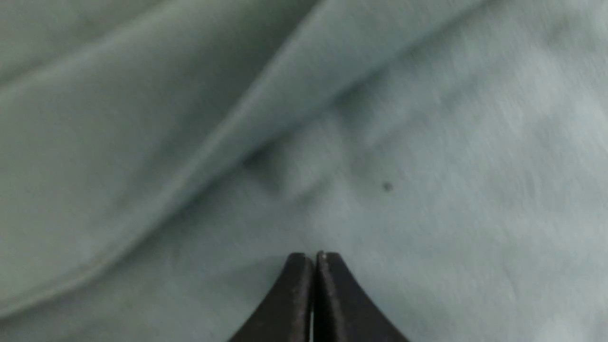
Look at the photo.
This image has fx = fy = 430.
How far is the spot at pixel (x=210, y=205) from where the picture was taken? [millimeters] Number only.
129
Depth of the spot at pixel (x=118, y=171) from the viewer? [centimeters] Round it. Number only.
13
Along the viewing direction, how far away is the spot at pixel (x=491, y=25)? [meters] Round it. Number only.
0.14
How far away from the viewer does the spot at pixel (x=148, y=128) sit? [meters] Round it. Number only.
0.13
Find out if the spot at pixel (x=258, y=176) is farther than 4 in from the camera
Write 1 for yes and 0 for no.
1
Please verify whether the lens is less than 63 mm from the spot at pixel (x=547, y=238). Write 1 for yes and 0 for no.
0
